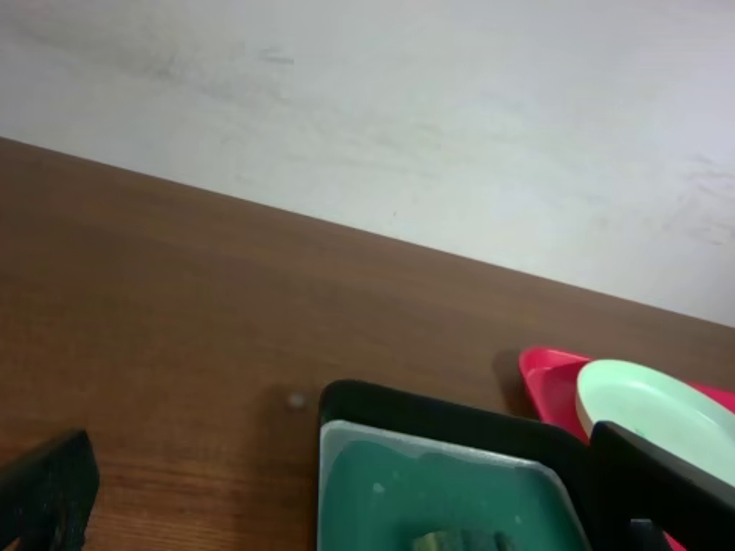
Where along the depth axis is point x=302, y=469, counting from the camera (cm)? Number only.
30.1

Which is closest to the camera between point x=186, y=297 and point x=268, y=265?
point x=186, y=297

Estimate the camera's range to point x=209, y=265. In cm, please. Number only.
46.3

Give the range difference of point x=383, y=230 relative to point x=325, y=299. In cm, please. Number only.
17.2

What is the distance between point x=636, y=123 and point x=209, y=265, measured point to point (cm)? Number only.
51.8

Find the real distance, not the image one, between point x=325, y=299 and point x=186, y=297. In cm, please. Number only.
13.0

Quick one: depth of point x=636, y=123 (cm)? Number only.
60.3

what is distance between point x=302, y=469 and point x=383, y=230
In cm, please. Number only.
39.5

